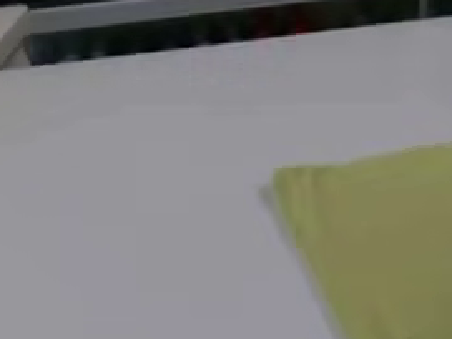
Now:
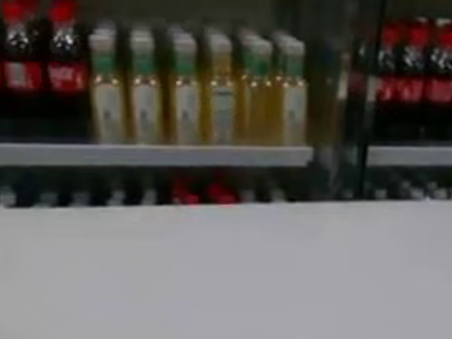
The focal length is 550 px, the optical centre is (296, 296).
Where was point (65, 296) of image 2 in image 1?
[155, 132]
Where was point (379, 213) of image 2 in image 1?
out of view
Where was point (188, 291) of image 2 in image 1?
[266, 119]
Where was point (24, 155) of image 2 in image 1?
[110, 12]
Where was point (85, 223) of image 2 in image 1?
[168, 66]
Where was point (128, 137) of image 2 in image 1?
out of view
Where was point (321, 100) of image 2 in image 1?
out of view
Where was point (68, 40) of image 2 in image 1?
out of view
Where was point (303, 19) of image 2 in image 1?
out of view
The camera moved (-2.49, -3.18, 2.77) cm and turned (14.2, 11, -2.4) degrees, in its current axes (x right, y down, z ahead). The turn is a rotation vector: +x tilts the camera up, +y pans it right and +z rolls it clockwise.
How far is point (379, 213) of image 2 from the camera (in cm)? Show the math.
Match in image 1: out of view, so can't triangulate
Depth ≈ 64.1 cm
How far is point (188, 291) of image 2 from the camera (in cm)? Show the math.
Match in image 1: (266, 119)
Lens distortion: small
Corrected for the turn = (266, 119) rotated by (-14.2, -11, 2.4) degrees = (166, 255)
Disparity in y = 255 - 291 = -36 px
Pixels from centre = 255 - 296 = -41 px
Depth = (focal length · move down - pixels from centre · move ahead) / disparity = (550 · (-3.18) - (-41) · 2.77) / (-36) = (-1749 - (-113.57)) / (-36) = -1635.43 / (-36) = 45.4 cm
